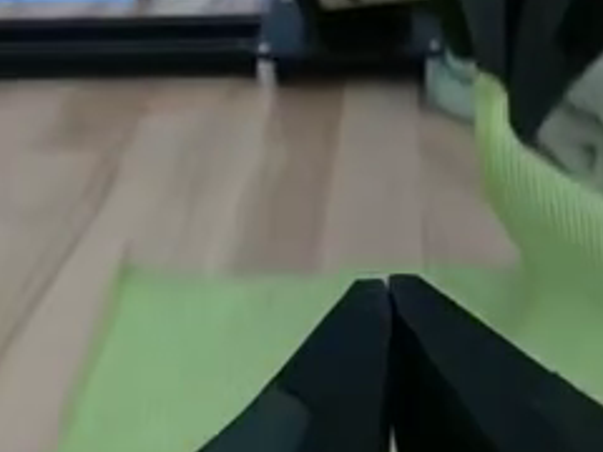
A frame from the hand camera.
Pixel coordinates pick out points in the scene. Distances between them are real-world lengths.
Any idea how far the point at (116, 315) is from the point at (247, 74)? 25.0 centimeters
Distance of the point at (214, 332) from camera < 73 centimeters? Yes or no? yes
The point at (390, 11) is how far from the camera? 32.7 centimeters
Along the optical axis, what's the offset from the point at (116, 315) to the point at (177, 144)? 12.9 centimeters
In the actual world, the point at (511, 21) is how far from the point at (177, 144)? 22.9 centimeters
is the point at (375, 217) nearer to camera compared to the point at (511, 21)
Yes or no? no
Estimate how far from the lens the point at (247, 74) is. 53.3 centimeters
